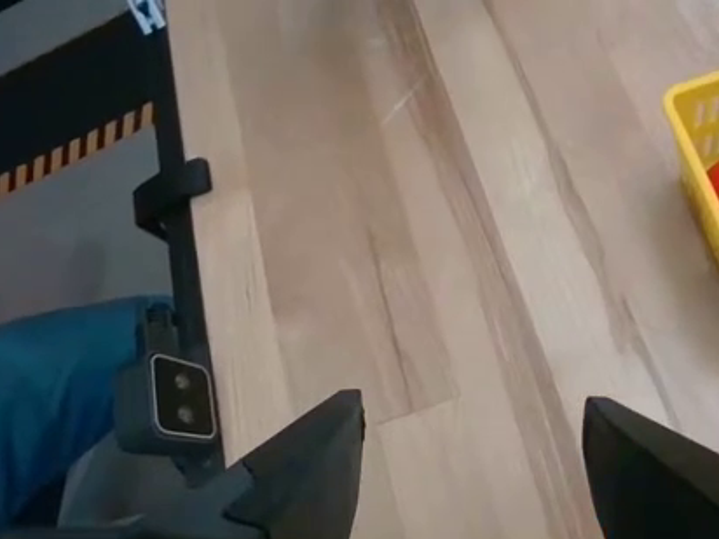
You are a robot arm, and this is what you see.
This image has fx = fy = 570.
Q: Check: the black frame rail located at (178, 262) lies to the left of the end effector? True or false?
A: true
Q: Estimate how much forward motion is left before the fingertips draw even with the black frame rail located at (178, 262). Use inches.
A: Around 10 in forward.
